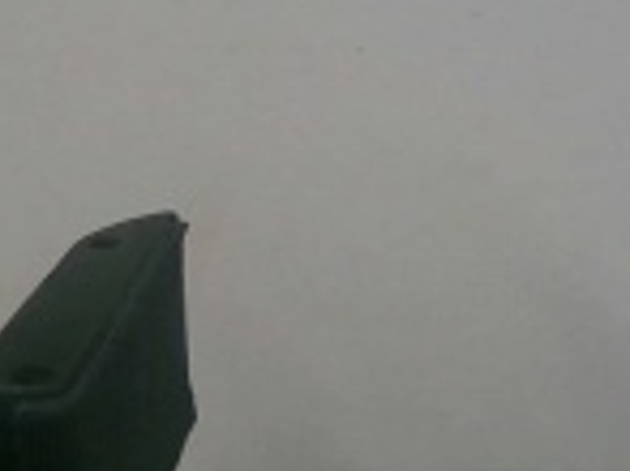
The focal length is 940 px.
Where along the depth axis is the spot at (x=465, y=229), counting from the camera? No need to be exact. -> 17 cm.
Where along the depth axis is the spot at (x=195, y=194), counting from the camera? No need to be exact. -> 18 cm.
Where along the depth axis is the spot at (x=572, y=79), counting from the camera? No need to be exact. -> 20 cm.
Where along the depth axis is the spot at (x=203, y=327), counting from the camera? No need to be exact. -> 16 cm.
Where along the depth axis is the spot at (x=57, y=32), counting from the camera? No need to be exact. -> 21 cm.
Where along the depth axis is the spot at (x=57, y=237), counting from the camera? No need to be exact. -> 17 cm.
